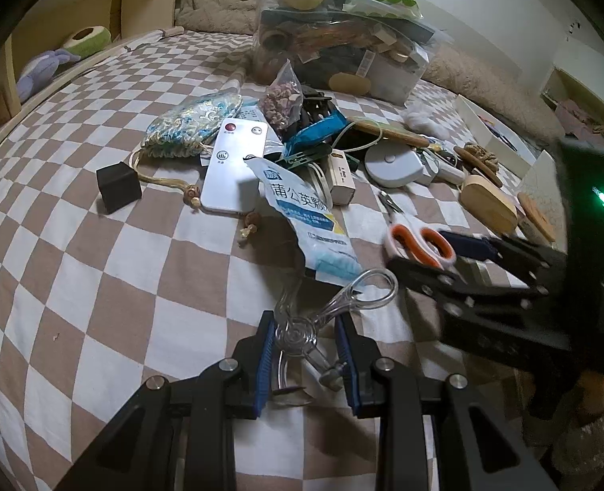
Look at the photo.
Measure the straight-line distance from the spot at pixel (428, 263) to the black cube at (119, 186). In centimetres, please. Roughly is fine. 22 centimeters or so.
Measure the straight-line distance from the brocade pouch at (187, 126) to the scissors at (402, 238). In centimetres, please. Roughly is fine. 19 centimeters or so.
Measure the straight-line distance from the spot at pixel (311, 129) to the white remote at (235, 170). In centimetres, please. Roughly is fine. 8 centimeters or so.
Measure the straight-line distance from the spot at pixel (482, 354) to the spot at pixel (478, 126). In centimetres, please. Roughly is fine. 60 centimeters or so.
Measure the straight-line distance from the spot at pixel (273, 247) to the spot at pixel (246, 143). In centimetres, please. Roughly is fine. 9 centimeters or so.
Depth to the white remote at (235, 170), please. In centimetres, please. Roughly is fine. The camera is 16 centimeters from the white remote at (235, 170).
